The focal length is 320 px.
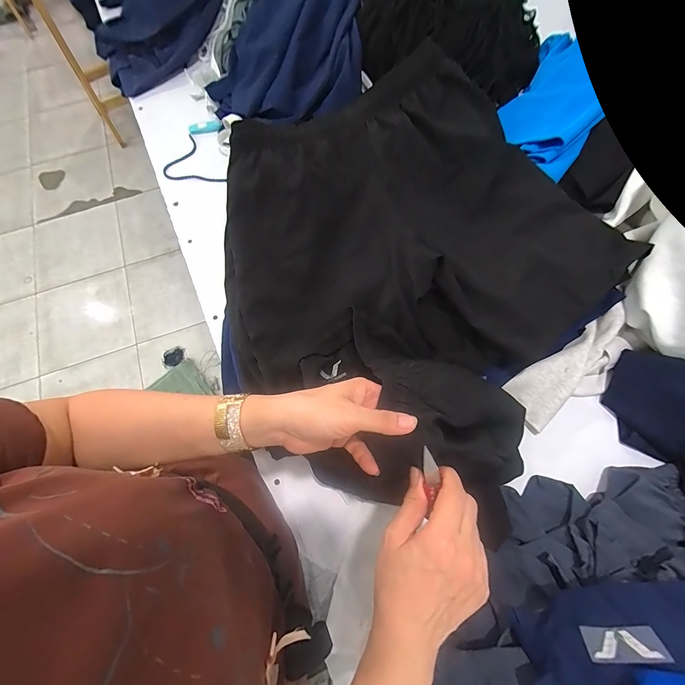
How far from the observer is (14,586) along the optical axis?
13.9 cm

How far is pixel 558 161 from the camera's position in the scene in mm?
530

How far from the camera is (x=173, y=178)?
658mm

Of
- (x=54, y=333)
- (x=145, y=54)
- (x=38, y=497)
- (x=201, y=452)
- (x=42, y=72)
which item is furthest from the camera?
(x=42, y=72)

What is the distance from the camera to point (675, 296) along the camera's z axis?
410 mm

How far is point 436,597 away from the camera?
228 millimetres

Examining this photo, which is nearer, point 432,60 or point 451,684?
point 451,684

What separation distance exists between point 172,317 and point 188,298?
0.105 metres

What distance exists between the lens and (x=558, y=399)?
1.497 feet

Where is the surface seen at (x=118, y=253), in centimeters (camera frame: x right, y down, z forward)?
(-104.0, -41.1, 150.4)

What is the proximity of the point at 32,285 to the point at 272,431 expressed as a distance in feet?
5.702

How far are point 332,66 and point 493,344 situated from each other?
1.861 ft

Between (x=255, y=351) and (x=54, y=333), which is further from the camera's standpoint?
(x=54, y=333)

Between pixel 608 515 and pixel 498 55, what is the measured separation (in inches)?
29.96

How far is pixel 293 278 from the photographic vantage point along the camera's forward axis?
0.484m

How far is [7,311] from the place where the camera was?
1.353 meters

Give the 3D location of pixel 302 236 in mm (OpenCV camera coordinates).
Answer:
(-58, -154, 472)

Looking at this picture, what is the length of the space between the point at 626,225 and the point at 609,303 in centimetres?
15.9

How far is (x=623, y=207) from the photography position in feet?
1.616

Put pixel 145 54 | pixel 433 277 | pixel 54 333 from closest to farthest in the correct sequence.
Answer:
pixel 433 277, pixel 145 54, pixel 54 333

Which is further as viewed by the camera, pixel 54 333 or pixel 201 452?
pixel 54 333

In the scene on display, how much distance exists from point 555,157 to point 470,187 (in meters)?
0.169

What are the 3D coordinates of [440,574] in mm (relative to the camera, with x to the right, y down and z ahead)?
(69, 163, 228)
